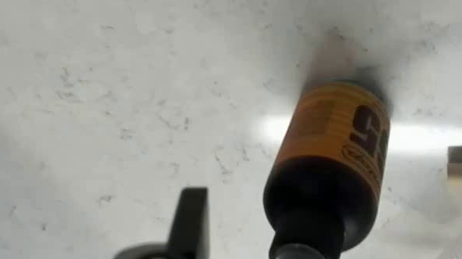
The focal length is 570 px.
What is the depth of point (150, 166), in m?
0.36
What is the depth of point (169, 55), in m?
0.31
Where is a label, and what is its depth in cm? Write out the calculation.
Pixel: (337, 129)
Edges: (291, 119), (386, 146)
Size in the image = √((386 − 291)² + (146 − 119)²) = 99 px
Actual size ≈ 4.5 cm
Depth = focal length × actual size / size in the image = 570 × 4.5 / 99 = 25.9 cm
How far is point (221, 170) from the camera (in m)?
0.35
